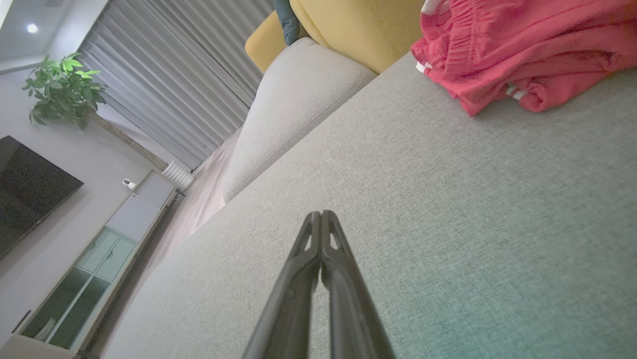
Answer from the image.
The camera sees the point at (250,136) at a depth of 80 cm.
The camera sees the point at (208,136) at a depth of 386 cm.
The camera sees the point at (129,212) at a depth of 239 cm.
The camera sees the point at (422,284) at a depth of 15 cm.
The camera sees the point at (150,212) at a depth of 258 cm.
